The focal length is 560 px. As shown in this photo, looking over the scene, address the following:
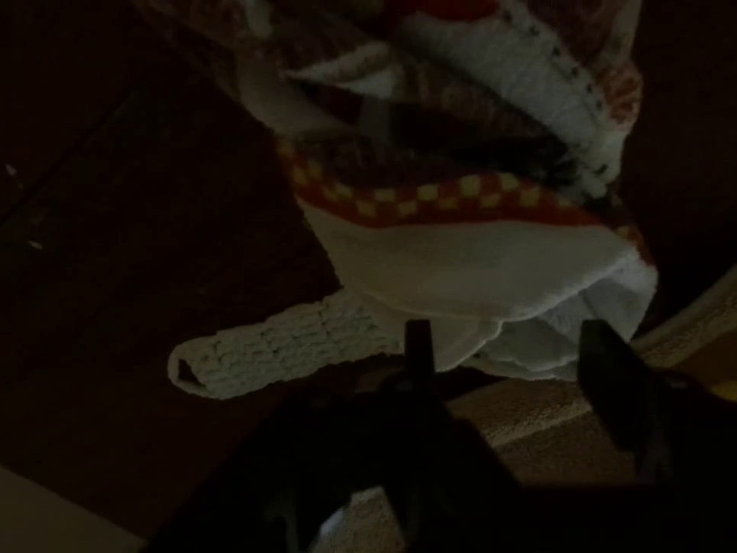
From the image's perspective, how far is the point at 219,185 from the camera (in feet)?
0.81

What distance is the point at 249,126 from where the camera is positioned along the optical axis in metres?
0.23

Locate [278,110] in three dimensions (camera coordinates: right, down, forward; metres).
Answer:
(-0.026, -0.049, 0.167)

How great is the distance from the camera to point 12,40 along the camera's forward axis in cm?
21.7

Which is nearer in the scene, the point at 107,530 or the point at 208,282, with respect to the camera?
the point at 208,282

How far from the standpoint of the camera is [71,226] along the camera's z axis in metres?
0.27

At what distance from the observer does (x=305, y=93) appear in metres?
0.16

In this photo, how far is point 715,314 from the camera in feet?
0.78

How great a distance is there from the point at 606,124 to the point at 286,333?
0.18m

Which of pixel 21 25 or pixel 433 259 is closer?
pixel 433 259

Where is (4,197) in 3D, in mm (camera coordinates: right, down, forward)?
(-161, -35, 262)

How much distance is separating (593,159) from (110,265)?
223 millimetres

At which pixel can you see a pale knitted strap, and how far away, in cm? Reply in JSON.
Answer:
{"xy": [288, 349], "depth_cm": 29.9}

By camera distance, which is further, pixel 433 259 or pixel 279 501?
pixel 433 259

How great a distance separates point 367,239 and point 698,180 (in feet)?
0.46

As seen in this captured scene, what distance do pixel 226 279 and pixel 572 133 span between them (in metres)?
0.17

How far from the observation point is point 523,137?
0.18 metres

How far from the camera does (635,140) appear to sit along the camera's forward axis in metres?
0.21
